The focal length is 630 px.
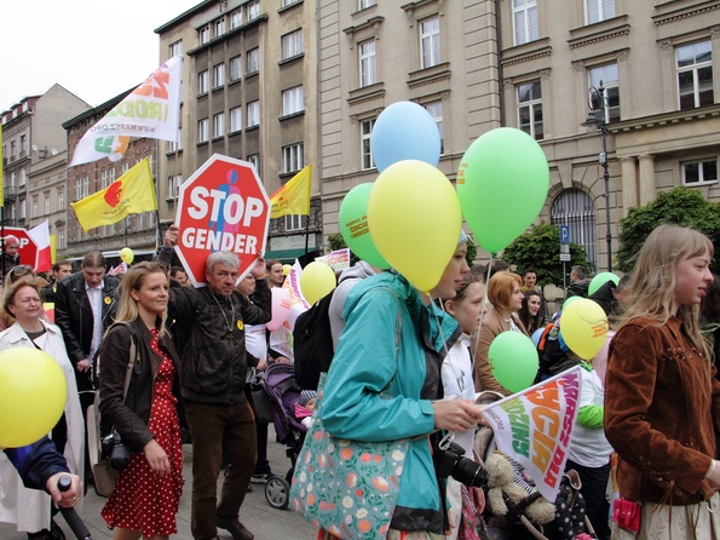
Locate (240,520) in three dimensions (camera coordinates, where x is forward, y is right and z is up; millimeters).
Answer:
(5059, -960, -2001)

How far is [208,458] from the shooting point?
417cm

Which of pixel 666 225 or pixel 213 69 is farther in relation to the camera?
pixel 213 69

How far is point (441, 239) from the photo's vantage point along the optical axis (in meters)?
2.27

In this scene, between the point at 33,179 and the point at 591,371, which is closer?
the point at 591,371

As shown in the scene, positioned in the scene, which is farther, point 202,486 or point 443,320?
point 202,486

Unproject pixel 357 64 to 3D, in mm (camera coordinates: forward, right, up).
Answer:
(24986, -99, 8088)

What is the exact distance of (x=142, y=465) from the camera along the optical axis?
350 centimetres

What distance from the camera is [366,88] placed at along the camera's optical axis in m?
24.4

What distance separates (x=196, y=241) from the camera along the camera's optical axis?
4.61m

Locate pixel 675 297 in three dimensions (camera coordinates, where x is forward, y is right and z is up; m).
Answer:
(2.63, 1.30, -0.11)

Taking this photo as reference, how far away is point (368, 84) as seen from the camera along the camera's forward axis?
24.7m

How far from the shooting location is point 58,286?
6117 millimetres

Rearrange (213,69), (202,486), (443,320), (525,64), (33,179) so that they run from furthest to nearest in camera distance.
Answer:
1. (33,179)
2. (213,69)
3. (525,64)
4. (202,486)
5. (443,320)

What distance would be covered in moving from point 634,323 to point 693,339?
302 millimetres

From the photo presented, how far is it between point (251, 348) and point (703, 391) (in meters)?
4.43

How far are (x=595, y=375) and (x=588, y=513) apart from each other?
2.99ft

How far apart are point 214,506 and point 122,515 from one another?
0.84 metres

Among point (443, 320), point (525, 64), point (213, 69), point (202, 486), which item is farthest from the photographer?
point (213, 69)

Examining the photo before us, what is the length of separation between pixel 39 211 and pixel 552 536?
2100 inches

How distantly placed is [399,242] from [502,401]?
71 cm

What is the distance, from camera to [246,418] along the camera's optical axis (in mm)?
4460

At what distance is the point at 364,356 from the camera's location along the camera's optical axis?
207cm
